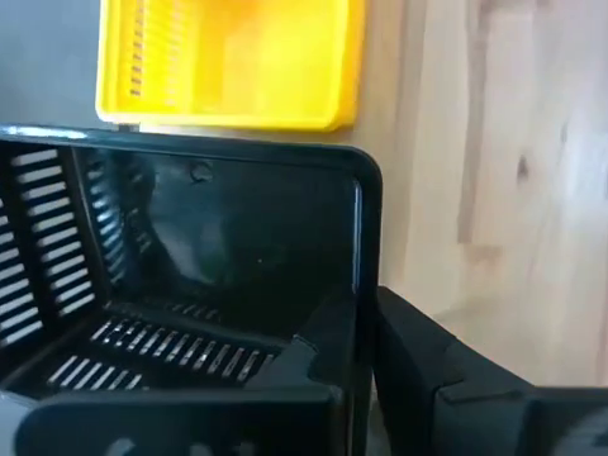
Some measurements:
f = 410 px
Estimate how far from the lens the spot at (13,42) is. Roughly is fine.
About 174 centimetres
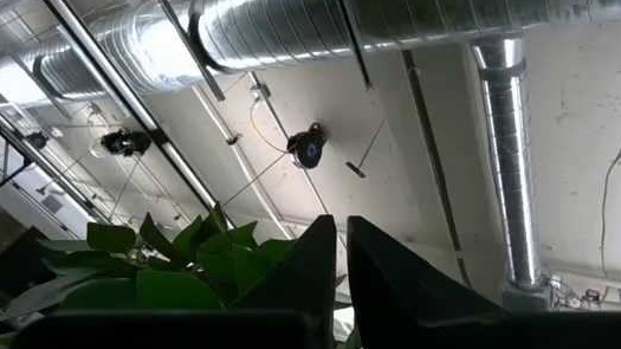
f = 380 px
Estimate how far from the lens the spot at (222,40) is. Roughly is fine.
About 167 centimetres
